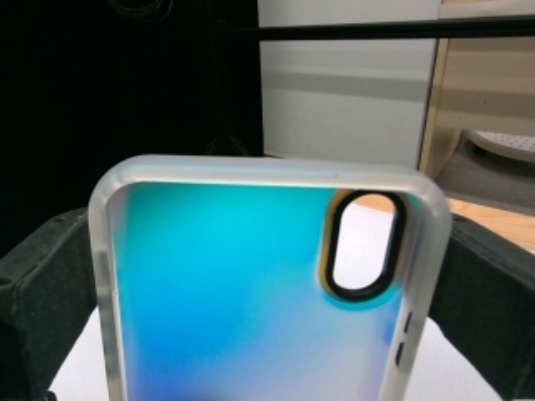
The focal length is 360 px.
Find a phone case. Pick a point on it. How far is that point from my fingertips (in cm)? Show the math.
Where the fingertips would meet: at (250, 221), depth ~ 11.2 cm
Phone case: at (236, 324), depth ~ 9.8 cm
Forward = object depth - fingertip depth = 9.8 - 11.2 = -1.4 cm
Right of the fingertips ~ -0.5 cm
Down from the fingertips ~ 2.7 cm
Distance = sqrt(forward**2 + right**2 + down**2) = sqrt((-1.4)**2 + (-0.5)**2 + 2.7**2) = 3.1 cm
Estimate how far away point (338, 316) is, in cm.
8.5
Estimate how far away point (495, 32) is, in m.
0.83
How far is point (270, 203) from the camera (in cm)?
8.8
